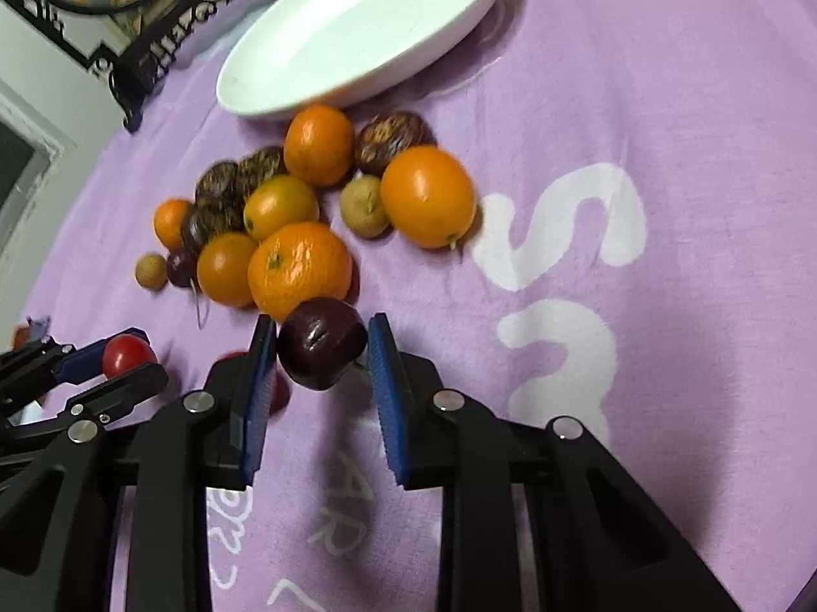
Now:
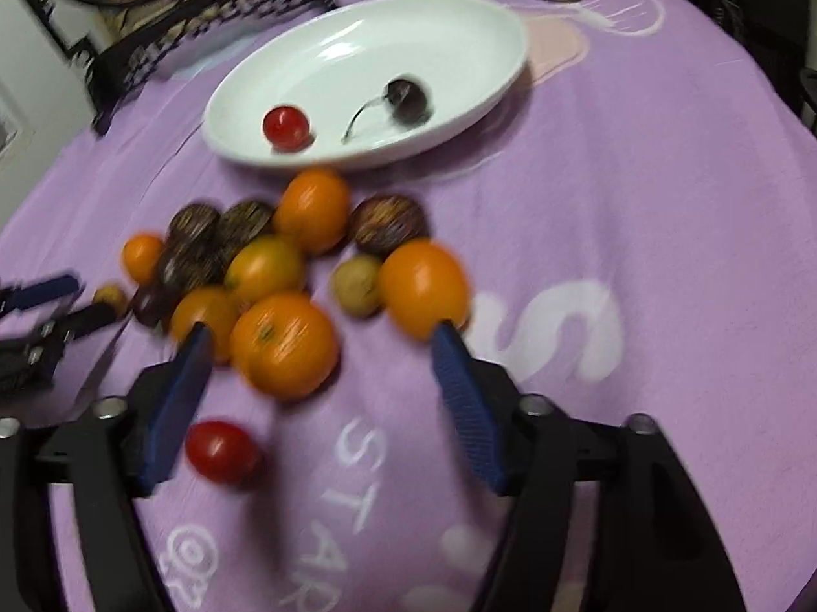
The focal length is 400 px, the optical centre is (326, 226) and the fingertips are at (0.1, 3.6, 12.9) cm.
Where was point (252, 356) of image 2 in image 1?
[265, 286]
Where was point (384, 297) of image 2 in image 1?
[387, 211]
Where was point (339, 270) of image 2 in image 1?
[344, 194]
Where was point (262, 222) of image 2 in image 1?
[274, 165]
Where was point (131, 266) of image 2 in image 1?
[162, 233]
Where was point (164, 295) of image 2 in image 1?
[191, 253]
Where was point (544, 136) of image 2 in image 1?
[541, 33]
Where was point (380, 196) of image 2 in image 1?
[381, 118]
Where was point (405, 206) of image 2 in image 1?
[403, 121]
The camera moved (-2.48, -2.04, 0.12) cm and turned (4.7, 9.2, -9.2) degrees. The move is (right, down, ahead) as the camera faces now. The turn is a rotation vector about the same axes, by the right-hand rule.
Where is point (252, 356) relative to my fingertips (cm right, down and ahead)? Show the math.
Match in image 1: (265, 286)
Lens distortion: small
With the camera's turn undone = (265, 286) rotated by (-4.7, -9.2, 9.2) degrees = (184, 307)
Disparity in x = 184 − 252 = -68 px
Pixels from centre = 184 − 326 = -142 px
Depth = (focal length × move right − pixels from centre × move ahead) ÷ disparity = (400 × (-2.48) − (-142) × 0.12) ÷ (-68) = (-992 − (-17.04)) ÷ (-68) = -974.96 ÷ (-68) = 14.3 cm
Right of the camera ≈ -2.8 cm
Down from the camera ≈ 4.9 cm
From the fingertips = (right, down, depth) − fingertips = (-2.8, 4.9, 14.3) − (0.1, 3.6, 12.9) = (-2.9, 1.3, 1.4) cm
Between the fingers? maybe
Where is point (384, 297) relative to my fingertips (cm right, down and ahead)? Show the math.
Match in image 1: (387, 211)
Lens distortion: small
With the camera's turn undone = (387, 211) rotated by (-4.7, -9.2, 9.2) degrees = (322, 248)
Disparity in x = 322 − 384 = -62 px
Pixels from centre = 322 − 326 = -4 px
Depth = (focal length × move right − pixels from centre × move ahead) ÷ disparity = (400 × (-2.48) − (-4) × 0.12) ÷ (-62) = (-992 − (-0.48)) ÷ (-62) = -991.52 ÷ (-62) = 16.0 cm
Right of the camera = (x − centre x) × depth ÷ focal length = (384 − 326) × 16.0 ÷ 400 = 2.3 cm
Down from the camera = (y − centre y) × depth ÷ focal length = (297 − 226) × 16.0 ÷ 400 = 2.8 cm
From the fingertips = (right, down, depth) − fingertips = (2.3, 2.8, 16.0) − (0.1, 3.6, 12.9) = (2.2, -0.8, 3.1) cm
Between the fingers? no
